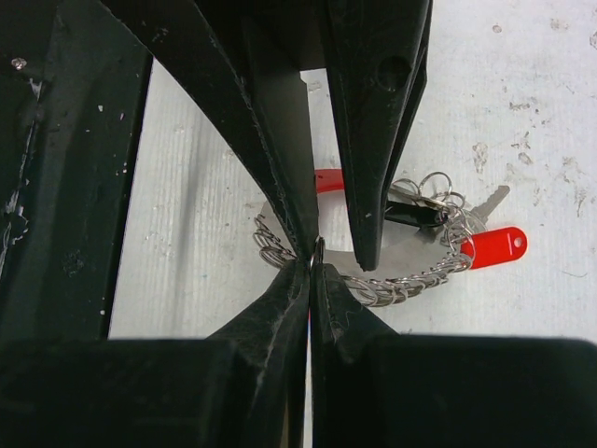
Prompt: Under 0.36 m from the camera, the spot at pixel [44, 259]? (Y/N)
Response: Y

Prompt: How far is the spot at pixel [170, 220] to the spot at pixel [565, 66]? Reply in plain English.
Response: Roughly 0.299 m in a straight line.

Prompt: how far away is the spot at pixel [75, 63] from the camera in this shot
Reply in plain English.
Response: It's about 0.270 m away.

Prompt: What's the distance from my viewpoint to the spot at pixel [565, 66]? Reply in plain English.
Response: Somewhere near 0.285 m.

Prompt: What's the camera depth reading for the spot at pixel [504, 235]? Reply in plain English.
Response: The depth is 0.254 m.

Prompt: Depth reading at the spot at pixel [229, 264]? Reply in plain English.
Response: Roughly 0.252 m from the viewpoint.

